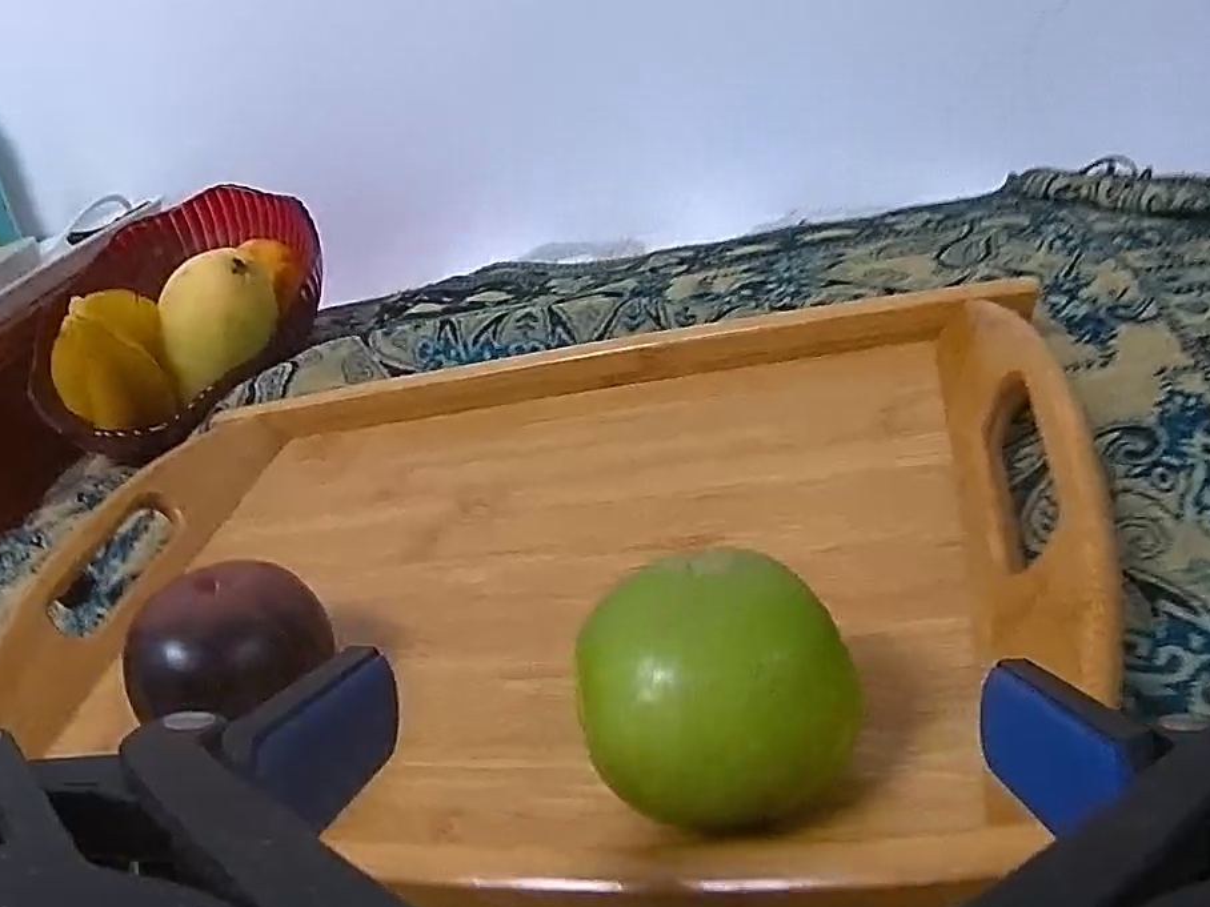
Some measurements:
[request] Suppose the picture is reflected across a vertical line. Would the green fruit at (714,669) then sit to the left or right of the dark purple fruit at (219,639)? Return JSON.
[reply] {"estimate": "left"}
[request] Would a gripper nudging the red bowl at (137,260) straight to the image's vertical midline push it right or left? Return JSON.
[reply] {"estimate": "right"}
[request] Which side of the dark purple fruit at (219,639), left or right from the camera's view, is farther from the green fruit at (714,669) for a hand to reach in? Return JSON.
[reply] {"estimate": "left"}
